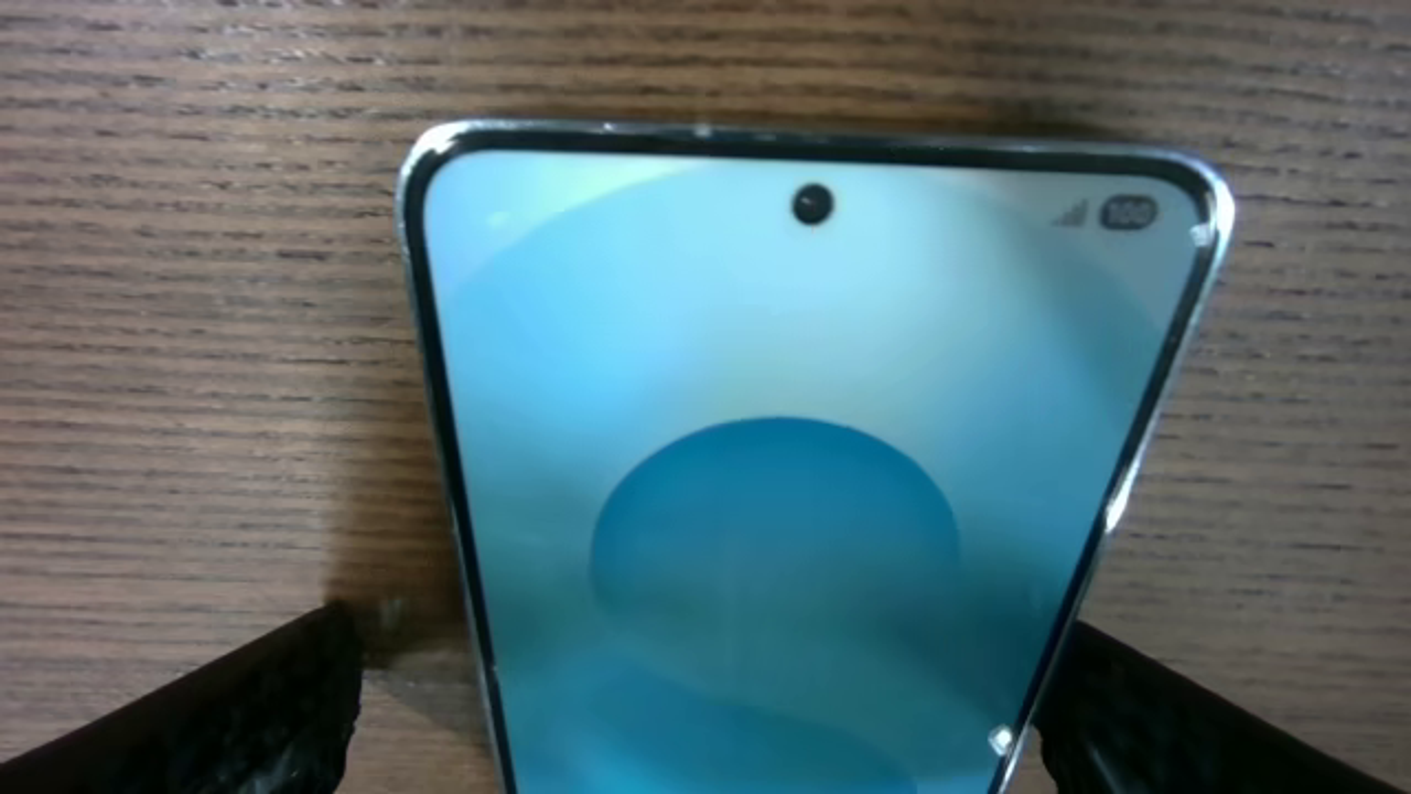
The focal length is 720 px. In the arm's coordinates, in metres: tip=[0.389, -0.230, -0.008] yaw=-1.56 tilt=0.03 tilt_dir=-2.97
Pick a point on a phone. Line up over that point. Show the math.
Phone: pixel (801, 349)
Spot straight below the gripper: (699, 652)
Offset right in the picture: about 0.010 m
Offset up in the picture: about 0.048 m
Picture right, in the arm's axes = (cos(yaw), sin(yaw)) = (cos(-1.56), sin(-1.56)) = (0.011, -1.000)
Picture up, in the arm's axes = (-sin(yaw), cos(yaw)) = (1.000, 0.011)
Move = offset right * picture right + offset up * picture up = 0.010 * (0.011, -1.000) + 0.048 * (1.000, 0.011) = (0.048, -0.009) m
New position = tip + move = (0.389, -0.230) + (0.048, -0.009) = (0.437, -0.239) m
Length of the move = sqrt(0.048^2 + (-0.009)^2) = 0.049 m
Lined up before the move (within 0.02 m)? 0.049 >= 0.02, so no
